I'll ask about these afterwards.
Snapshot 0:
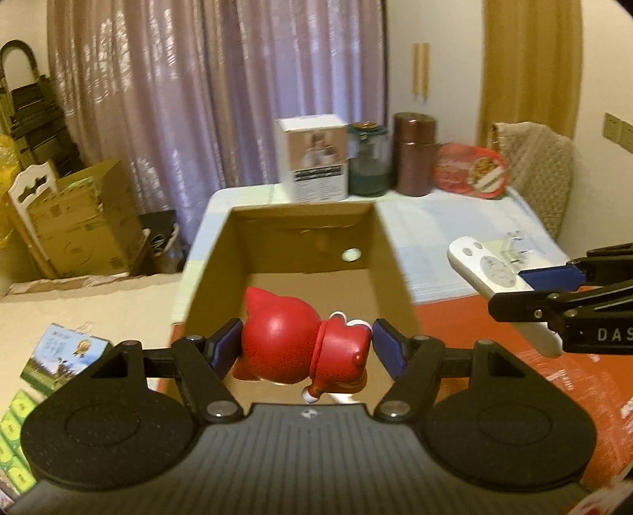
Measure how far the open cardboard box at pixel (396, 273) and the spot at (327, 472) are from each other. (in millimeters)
287

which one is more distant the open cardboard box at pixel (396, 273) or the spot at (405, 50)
spot at (405, 50)

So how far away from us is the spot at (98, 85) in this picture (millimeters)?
1098

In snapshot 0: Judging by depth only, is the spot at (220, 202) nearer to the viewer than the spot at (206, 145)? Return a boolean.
true

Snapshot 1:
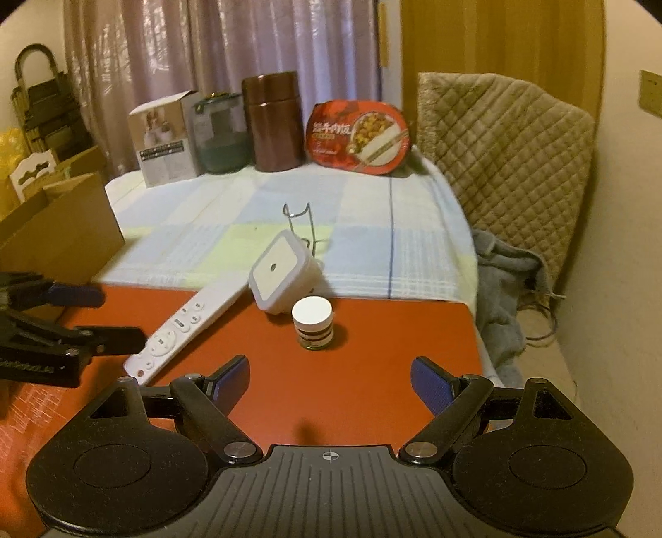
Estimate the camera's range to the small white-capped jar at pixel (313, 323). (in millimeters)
228

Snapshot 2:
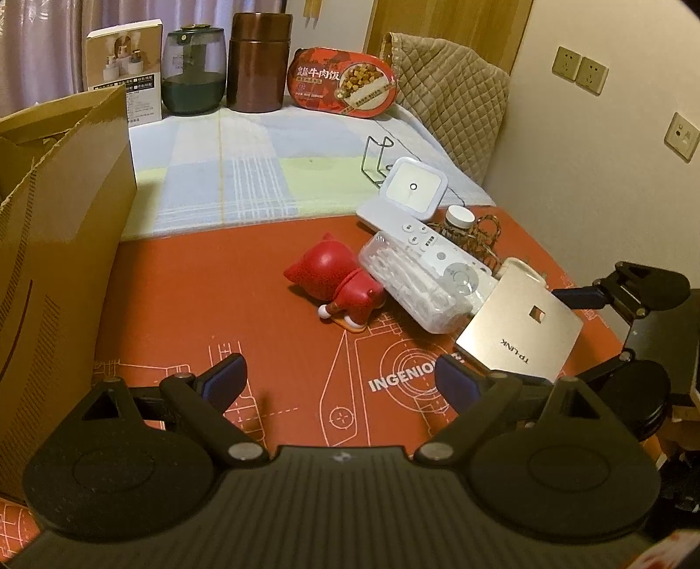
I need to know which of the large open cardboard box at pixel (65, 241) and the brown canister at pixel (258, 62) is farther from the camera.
brown canister

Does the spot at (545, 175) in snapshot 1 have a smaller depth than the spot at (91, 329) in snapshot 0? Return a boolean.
true

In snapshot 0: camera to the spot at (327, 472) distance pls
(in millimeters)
42

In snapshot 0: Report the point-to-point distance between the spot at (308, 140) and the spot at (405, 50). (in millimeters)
879

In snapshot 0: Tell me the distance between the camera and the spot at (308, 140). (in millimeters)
569

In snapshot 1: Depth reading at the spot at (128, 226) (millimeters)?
454

